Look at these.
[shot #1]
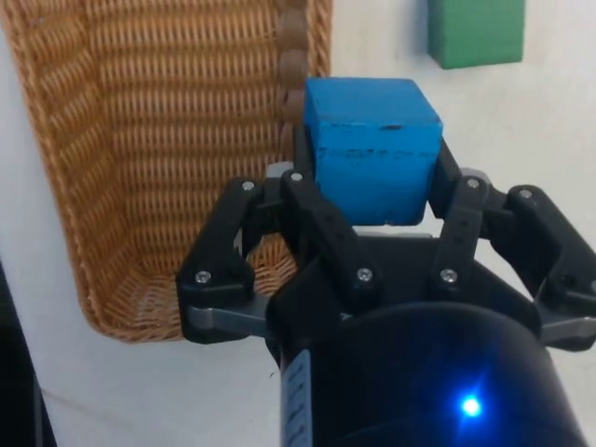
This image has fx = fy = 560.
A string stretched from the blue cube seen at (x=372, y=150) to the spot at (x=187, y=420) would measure 46 cm.
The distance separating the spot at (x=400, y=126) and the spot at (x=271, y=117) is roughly 23 cm.
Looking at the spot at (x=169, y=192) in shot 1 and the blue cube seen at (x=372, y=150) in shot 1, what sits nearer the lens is the blue cube seen at (x=372, y=150) in shot 1.
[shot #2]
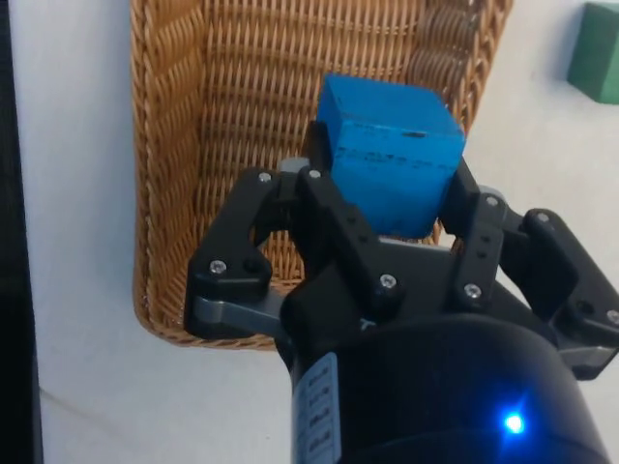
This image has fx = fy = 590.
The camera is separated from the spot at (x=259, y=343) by 41 cm.
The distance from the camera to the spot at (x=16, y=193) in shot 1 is 46 cm.
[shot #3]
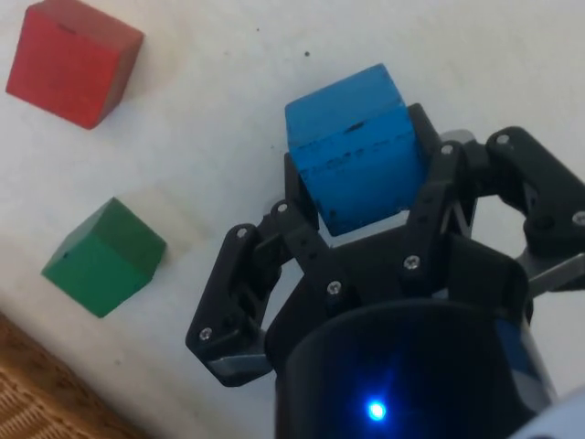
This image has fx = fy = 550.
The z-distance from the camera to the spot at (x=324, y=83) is 34 cm.
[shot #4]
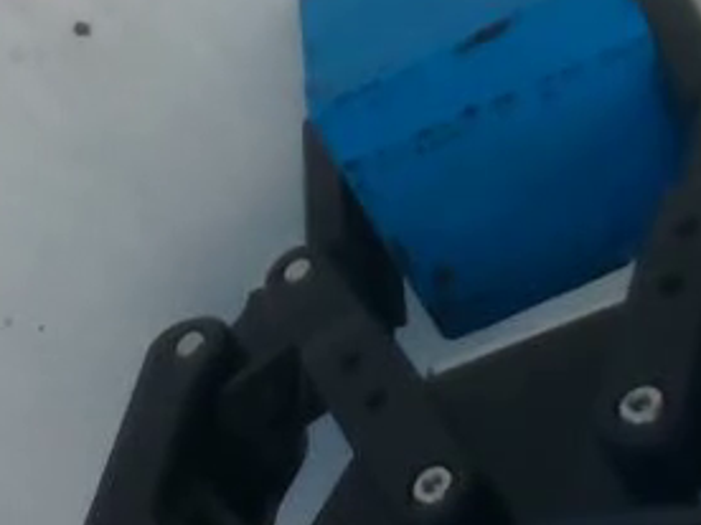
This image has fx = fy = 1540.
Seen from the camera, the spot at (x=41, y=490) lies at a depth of 32 cm.
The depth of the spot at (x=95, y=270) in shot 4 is 29 cm.
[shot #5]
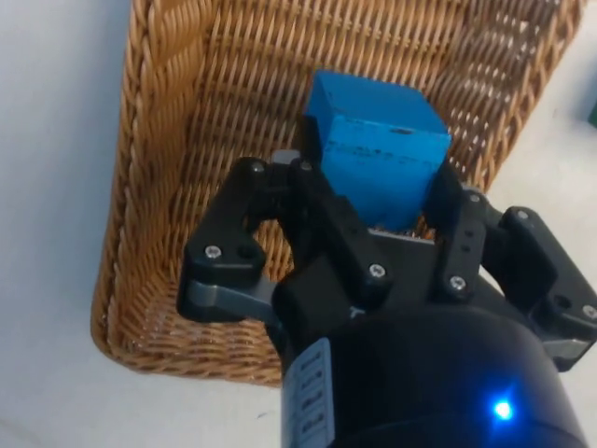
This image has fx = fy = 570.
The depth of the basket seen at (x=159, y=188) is 31 cm.
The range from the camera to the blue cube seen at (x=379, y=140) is 20 cm.
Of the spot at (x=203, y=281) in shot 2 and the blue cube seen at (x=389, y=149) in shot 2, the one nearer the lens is the spot at (x=203, y=281) in shot 2.
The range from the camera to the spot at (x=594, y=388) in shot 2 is 52 cm.
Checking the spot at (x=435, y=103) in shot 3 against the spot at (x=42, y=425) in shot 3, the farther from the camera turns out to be the spot at (x=42, y=425) in shot 3.
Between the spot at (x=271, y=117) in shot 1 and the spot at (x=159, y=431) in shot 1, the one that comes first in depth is the spot at (x=271, y=117) in shot 1.
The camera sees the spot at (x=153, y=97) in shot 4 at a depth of 28 cm.
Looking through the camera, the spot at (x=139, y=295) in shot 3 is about 42 cm away.
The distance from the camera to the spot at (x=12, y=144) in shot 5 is 34 cm.
